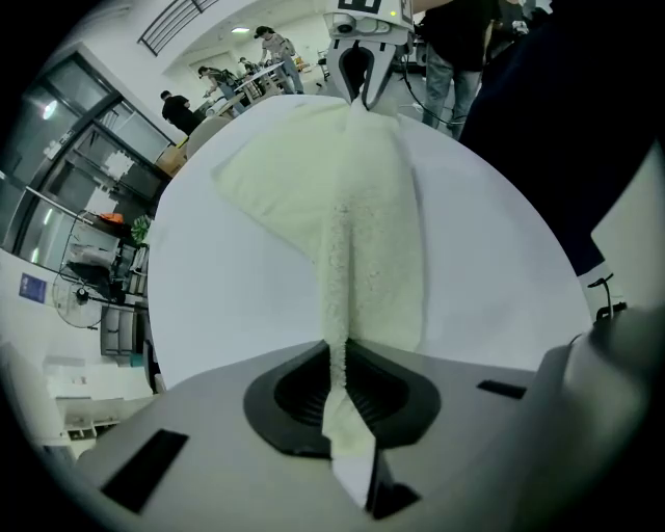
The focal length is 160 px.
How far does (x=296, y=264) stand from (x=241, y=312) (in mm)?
90

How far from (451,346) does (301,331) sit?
143 mm

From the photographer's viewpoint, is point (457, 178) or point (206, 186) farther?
point (206, 186)

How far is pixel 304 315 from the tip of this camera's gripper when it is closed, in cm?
5.3

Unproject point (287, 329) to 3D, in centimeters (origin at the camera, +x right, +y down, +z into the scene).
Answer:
(-4.7, 6.6, 14.9)

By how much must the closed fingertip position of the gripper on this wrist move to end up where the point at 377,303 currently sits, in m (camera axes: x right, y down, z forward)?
(0.030, -0.020, 0.019)

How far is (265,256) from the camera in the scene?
0.18 meters

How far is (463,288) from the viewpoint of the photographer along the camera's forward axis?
12.1 cm

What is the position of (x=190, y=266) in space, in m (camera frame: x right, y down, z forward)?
(-0.249, 0.003, 0.217)

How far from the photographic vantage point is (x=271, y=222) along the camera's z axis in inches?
7.54

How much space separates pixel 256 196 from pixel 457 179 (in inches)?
10.98

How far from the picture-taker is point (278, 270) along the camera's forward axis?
170 mm

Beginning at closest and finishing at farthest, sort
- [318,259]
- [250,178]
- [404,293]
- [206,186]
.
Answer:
[404,293] → [318,259] → [250,178] → [206,186]

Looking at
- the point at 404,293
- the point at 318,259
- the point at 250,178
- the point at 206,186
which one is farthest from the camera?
the point at 206,186

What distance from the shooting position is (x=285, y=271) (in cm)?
16.8

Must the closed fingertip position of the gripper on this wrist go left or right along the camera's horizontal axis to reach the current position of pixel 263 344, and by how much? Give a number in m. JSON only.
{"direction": "left", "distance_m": 0.083}

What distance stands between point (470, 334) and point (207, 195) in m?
0.48

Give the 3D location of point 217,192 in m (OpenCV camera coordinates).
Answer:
(-0.231, -0.145, 0.255)

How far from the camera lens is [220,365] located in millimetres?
153

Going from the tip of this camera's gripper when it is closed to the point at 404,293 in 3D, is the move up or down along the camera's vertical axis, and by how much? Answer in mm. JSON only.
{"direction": "up", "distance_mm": 28}

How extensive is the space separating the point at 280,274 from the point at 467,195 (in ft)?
0.78

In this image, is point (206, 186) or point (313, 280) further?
point (206, 186)

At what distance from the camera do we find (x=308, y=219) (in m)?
0.18

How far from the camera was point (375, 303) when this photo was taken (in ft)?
0.42

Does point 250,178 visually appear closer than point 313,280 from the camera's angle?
No

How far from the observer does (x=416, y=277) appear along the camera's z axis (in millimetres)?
133

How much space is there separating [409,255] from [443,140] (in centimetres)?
21.0
